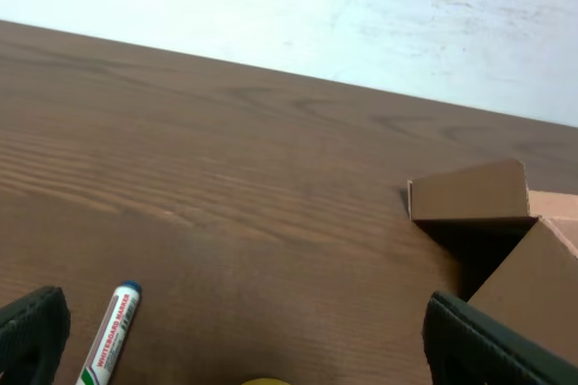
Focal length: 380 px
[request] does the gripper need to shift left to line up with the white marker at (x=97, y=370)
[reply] Yes.
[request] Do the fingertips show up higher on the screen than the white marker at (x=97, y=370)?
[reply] Yes.
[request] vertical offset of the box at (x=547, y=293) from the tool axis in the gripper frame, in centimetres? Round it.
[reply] In the tool frame, the vertical correction needed to align with the box at (x=547, y=293) is 8 centimetres down.
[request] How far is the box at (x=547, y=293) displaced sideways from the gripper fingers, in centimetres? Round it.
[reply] It comes to 17 centimetres to the right.
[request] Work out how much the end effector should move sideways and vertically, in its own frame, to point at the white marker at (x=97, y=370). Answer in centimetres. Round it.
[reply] Shift 8 centimetres to the left and 11 centimetres down.
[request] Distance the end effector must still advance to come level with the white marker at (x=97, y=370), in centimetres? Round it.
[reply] 6 centimetres forward.
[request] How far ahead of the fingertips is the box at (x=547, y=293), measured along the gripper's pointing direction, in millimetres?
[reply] Looks like 90 millimetres.
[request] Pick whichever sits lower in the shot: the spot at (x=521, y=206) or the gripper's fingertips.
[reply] In the shot, the gripper's fingertips appear lower than the spot at (x=521, y=206).
